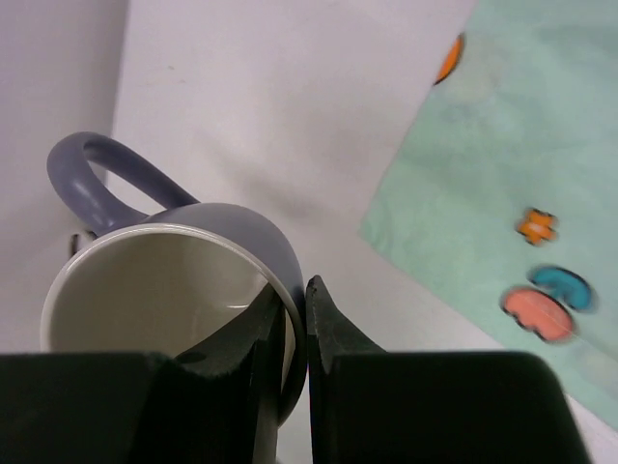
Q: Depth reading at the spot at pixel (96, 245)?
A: 11.3 cm
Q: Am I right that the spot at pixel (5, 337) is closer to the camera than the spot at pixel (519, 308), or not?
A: No
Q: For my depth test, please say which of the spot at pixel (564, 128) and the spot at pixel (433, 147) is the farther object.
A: The spot at pixel (433, 147)
